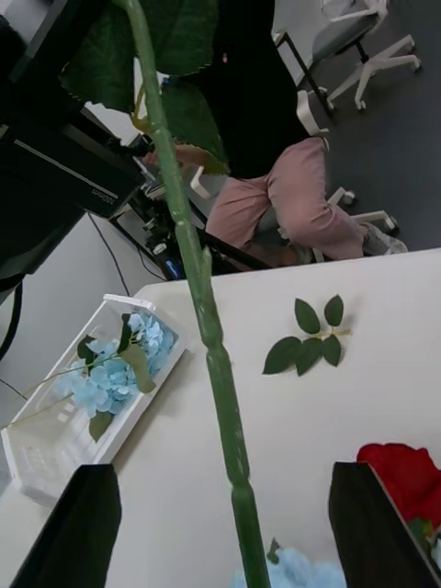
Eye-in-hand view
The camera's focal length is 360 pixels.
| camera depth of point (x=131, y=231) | 261.5cm |
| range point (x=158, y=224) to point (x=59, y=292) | 152.2cm |
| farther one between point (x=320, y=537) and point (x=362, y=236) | Point (x=362, y=236) |
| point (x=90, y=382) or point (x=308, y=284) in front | Point (x=308, y=284) |
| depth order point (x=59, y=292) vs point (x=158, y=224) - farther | Point (x=59, y=292) |
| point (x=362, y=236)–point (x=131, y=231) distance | 169.6cm |
